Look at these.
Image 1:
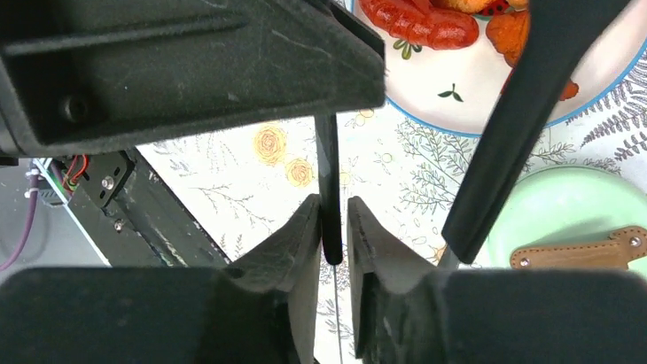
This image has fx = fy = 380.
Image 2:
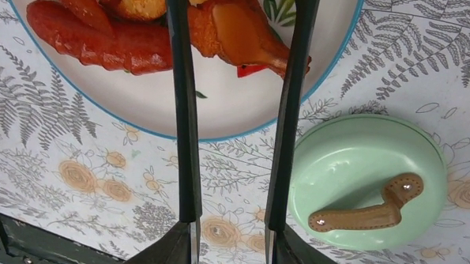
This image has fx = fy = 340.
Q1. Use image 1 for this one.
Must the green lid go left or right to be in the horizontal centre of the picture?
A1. Left

